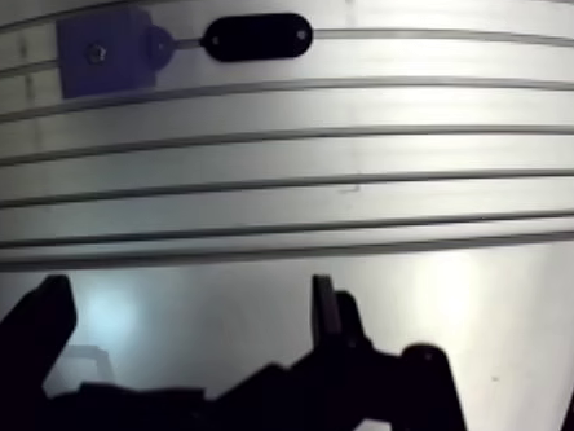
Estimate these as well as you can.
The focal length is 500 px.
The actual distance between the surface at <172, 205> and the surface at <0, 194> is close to 21.4 cm.
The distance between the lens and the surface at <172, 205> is 51.9 cm.
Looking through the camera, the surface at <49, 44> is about 45.9 cm away.
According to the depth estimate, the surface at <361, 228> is 53.1 cm from the camera.
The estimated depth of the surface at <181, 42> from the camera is 47.1 cm.
